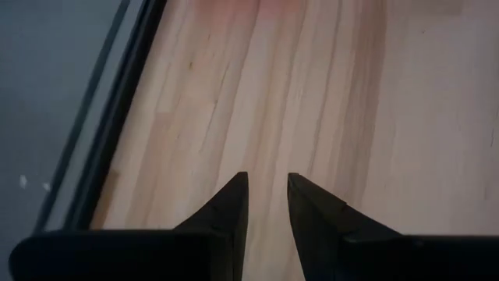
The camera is 24.7cm above the table.
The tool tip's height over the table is 13.7cm.
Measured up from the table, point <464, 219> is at 0.0cm.
